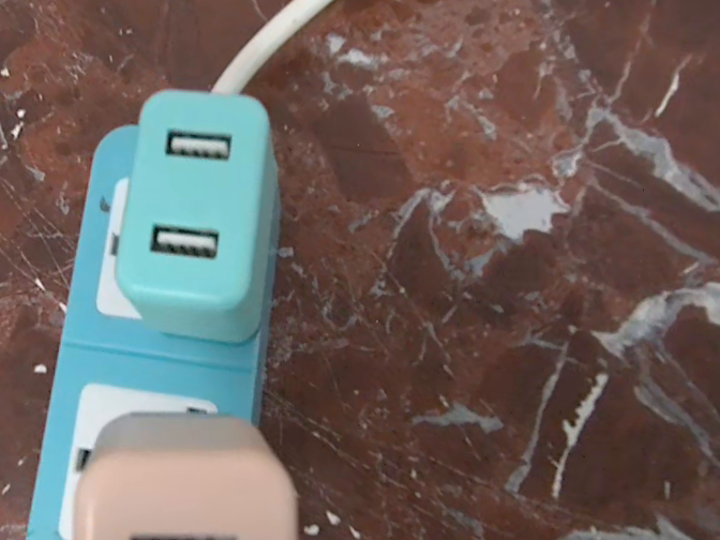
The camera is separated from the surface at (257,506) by 0.084 meters.
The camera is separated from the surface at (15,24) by 0.218 meters.
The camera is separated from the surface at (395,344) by 0.208 meters.
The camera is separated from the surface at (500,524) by 0.201 meters.
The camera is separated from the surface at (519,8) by 0.234 meters.
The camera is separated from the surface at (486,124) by 0.224 meters.
